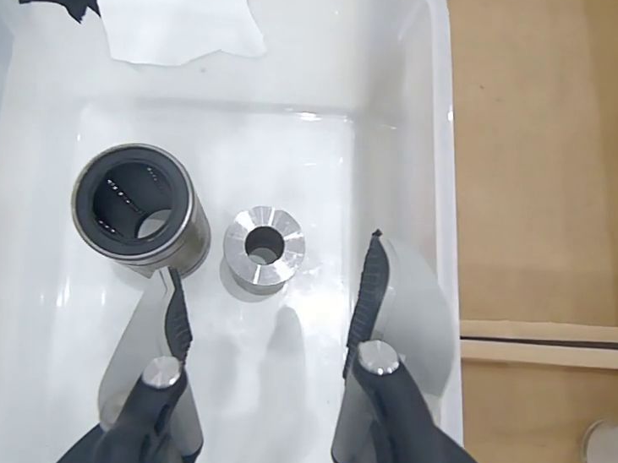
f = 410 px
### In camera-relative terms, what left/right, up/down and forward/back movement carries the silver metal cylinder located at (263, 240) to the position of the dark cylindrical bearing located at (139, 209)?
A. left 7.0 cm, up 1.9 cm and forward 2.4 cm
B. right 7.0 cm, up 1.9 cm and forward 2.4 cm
A. left 7.0 cm, up 1.9 cm and forward 2.4 cm

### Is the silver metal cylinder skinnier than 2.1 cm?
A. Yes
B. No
B. No

